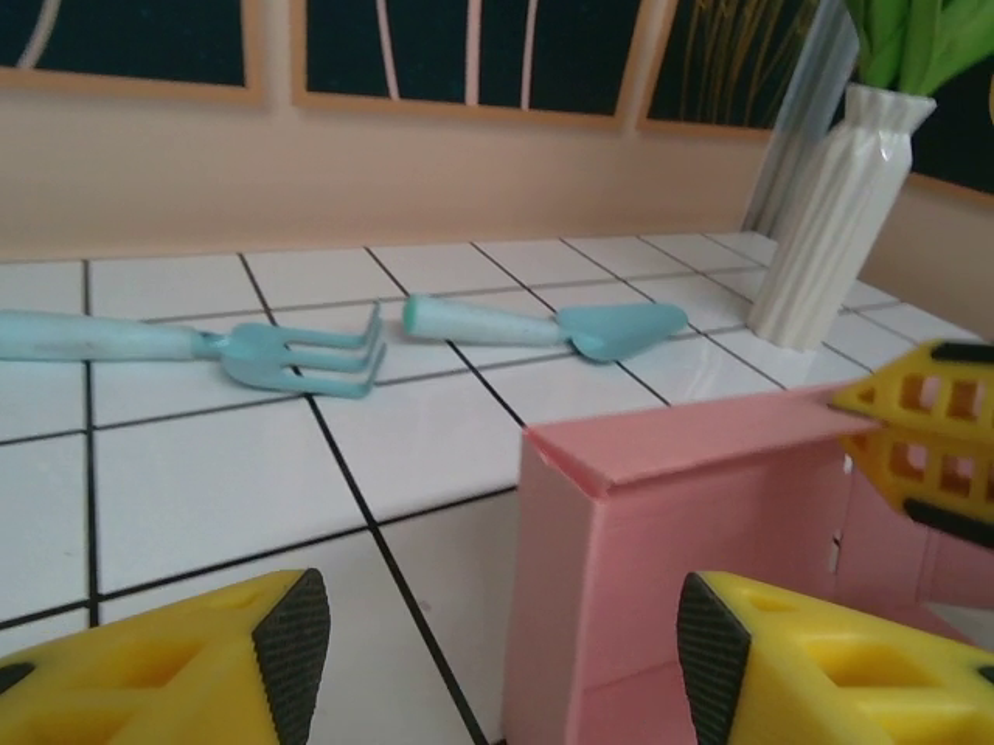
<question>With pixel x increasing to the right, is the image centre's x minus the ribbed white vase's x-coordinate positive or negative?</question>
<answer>negative</answer>
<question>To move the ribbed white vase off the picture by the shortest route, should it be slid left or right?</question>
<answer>right</answer>
